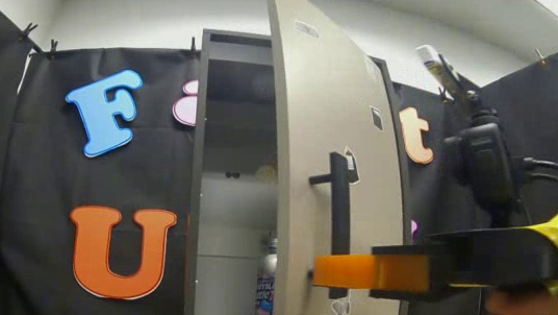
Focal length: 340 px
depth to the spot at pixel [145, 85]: 110.0 cm
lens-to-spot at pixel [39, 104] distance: 91.9 cm
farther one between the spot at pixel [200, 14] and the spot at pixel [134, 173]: the spot at pixel [200, 14]
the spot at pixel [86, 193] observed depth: 86.7 cm
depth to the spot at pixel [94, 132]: 96.1 cm
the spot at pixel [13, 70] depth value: 85.0 cm
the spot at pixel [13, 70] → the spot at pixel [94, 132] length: 42.0 cm
